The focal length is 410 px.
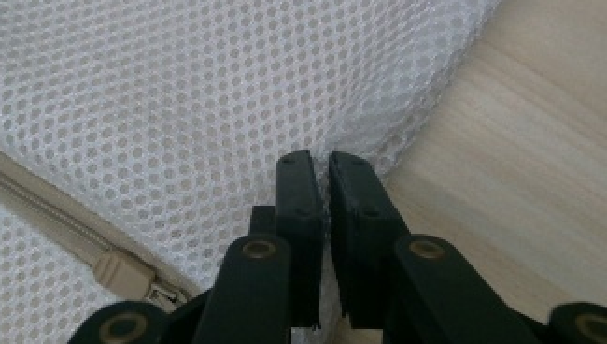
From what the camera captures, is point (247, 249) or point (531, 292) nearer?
point (247, 249)

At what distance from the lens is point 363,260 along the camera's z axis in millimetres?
75

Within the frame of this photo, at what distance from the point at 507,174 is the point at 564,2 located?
5.3 centimetres

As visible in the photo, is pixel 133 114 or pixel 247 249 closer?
pixel 247 249

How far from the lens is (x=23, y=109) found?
9.9cm

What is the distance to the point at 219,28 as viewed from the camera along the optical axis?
0.338 feet

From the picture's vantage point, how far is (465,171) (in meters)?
0.116

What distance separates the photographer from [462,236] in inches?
4.52

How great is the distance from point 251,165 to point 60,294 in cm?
5.6

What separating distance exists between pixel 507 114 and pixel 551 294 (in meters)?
0.050

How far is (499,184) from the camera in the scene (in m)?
0.116

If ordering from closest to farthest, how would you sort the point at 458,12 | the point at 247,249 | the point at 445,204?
the point at 247,249
the point at 458,12
the point at 445,204

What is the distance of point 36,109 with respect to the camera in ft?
0.327

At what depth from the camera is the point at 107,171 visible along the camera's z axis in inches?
3.79

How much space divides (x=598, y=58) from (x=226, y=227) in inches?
4.45

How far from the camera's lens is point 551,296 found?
11.2 cm

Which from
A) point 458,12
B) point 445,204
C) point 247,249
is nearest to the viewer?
point 247,249

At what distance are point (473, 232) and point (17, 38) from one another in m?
0.136

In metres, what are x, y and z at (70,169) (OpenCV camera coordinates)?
(-0.057, -0.001, 0.096)

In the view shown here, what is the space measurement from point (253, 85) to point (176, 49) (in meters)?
0.023

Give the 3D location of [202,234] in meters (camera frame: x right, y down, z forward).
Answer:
(-0.024, 0.015, 0.095)

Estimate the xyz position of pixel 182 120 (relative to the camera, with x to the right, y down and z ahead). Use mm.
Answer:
(-30, -13, 100)
